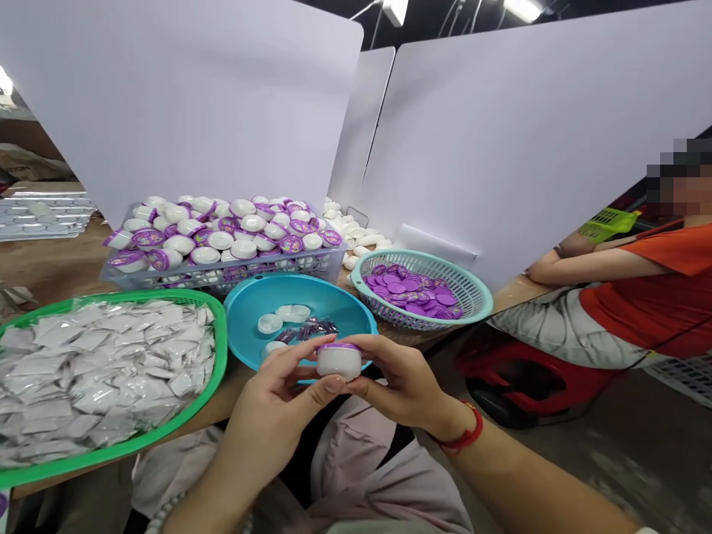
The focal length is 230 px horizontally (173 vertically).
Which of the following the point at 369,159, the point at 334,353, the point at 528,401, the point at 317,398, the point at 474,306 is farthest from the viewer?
the point at 528,401

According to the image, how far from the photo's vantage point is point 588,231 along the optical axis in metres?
1.20

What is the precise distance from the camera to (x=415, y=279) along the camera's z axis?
0.64 meters

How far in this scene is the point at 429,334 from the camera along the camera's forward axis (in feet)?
1.66

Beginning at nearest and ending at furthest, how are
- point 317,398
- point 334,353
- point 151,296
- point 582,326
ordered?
1. point 317,398
2. point 334,353
3. point 151,296
4. point 582,326

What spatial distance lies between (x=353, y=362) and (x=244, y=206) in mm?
382

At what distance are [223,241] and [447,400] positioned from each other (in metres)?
0.41

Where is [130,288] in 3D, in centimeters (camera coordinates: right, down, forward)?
(-36.0, 4.5, 32.8)

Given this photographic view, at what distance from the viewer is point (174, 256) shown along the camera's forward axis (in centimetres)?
32.4

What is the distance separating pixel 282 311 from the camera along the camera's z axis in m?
0.44

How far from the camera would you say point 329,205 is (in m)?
0.88

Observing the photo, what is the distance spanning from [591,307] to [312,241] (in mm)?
993

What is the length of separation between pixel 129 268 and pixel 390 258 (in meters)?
0.64

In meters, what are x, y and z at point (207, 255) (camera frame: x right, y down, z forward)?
(-0.249, -0.027, 0.363)

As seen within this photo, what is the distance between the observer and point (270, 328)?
42.0 cm

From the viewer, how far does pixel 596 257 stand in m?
0.75

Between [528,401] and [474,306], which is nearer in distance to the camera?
[474,306]

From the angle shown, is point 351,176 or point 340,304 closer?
point 340,304

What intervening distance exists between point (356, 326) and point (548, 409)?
121.9 cm

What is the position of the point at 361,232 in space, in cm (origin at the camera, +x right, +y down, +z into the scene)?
(1.6, -15.2, 78.5)

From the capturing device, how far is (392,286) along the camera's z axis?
2.027 feet

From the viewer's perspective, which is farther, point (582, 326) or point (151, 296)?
point (582, 326)

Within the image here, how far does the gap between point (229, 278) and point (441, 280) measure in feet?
1.73
